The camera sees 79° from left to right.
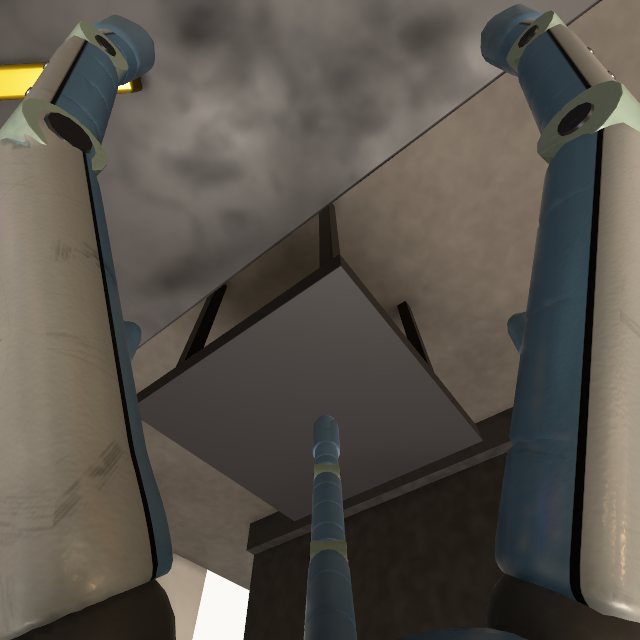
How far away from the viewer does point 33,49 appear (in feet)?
0.522

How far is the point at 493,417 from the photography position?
141.6cm

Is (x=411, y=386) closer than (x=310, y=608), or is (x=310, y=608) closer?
(x=310, y=608)

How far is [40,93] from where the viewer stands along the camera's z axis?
0.067 m

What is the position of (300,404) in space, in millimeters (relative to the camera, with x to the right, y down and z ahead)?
(-35, 152, 702)

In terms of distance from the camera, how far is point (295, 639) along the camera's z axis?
137.2 centimetres

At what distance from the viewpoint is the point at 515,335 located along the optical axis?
17.8cm

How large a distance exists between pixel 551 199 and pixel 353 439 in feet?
2.438

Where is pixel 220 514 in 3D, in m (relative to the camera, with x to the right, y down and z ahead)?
(-0.456, 0.892, 1.784)

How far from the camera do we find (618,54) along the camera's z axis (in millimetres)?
808

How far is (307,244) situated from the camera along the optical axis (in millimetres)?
1042

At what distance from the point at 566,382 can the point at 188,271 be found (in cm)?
20.3

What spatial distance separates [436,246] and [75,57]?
3.419ft

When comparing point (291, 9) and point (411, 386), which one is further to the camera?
point (411, 386)

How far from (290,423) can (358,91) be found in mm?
638

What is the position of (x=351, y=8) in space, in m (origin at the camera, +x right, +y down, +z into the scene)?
(0.012, -0.122, 0.152)

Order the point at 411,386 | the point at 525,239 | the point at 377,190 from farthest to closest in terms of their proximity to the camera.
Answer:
1. the point at 525,239
2. the point at 377,190
3. the point at 411,386

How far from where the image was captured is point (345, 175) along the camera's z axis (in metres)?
0.188

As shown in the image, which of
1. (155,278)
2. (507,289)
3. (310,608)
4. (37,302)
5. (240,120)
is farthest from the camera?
(507,289)

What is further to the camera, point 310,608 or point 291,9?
point 291,9

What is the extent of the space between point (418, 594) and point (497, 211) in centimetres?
117.1

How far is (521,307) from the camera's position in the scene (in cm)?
115.9
